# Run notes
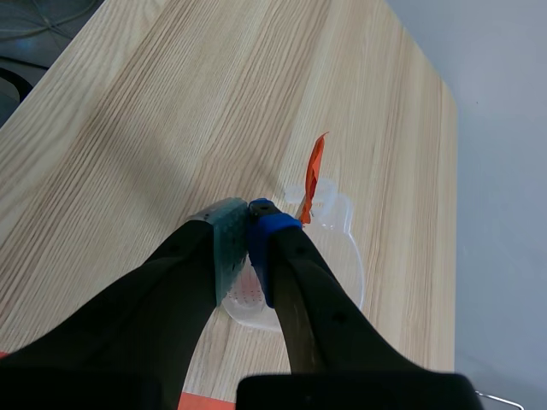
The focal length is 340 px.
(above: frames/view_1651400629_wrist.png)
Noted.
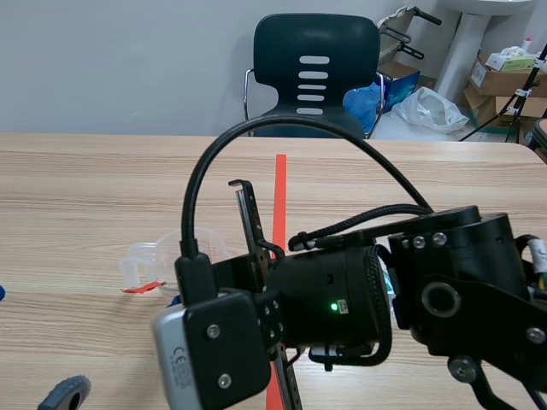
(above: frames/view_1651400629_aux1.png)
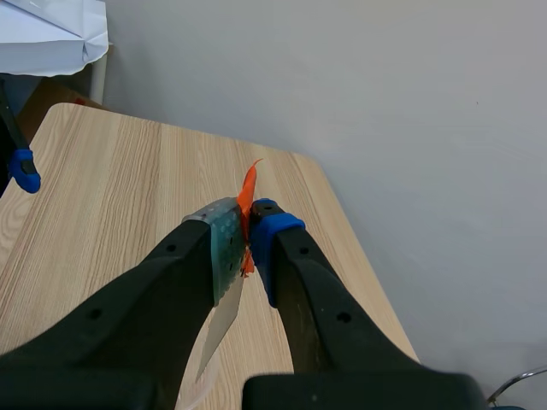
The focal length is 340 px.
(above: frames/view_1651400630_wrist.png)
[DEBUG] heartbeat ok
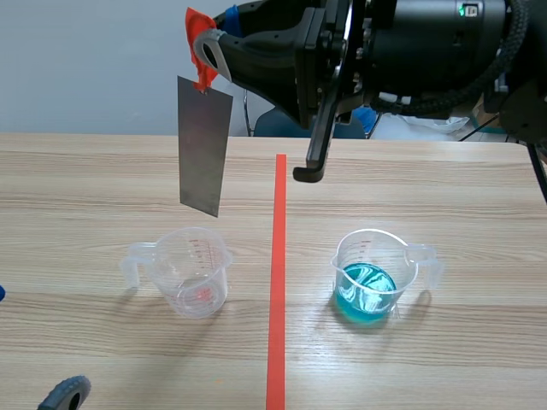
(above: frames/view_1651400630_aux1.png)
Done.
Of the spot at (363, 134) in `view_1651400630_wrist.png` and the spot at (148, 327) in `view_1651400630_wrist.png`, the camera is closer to the spot at (148, 327) in `view_1651400630_wrist.png`.
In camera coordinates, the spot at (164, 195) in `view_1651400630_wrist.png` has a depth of 577 mm.
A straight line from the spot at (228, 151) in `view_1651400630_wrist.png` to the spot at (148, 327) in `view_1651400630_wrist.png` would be 713 mm long.
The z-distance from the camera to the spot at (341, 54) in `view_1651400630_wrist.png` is 760 mm.
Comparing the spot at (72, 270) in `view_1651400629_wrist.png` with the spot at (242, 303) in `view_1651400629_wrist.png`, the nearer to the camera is the spot at (72, 270) in `view_1651400629_wrist.png`.
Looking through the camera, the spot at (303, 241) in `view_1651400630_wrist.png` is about 95 mm away.
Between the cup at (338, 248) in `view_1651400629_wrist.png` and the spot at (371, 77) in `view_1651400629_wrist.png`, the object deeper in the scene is the spot at (371, 77) in `view_1651400629_wrist.png`.
